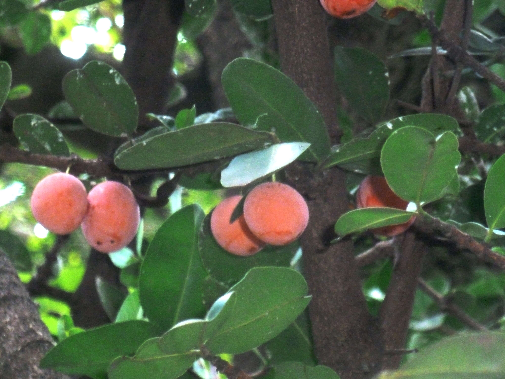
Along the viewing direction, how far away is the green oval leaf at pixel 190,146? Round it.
Its depth is about 34 cm.

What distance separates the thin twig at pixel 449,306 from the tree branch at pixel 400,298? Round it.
About 15 cm, straight-line.

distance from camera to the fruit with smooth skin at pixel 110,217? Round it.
Looks like 41 cm.

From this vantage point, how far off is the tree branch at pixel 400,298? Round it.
Looks like 41 cm.

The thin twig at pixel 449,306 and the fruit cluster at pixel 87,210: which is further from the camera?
The thin twig is further away.

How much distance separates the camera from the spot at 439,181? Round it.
About 33 cm from the camera.

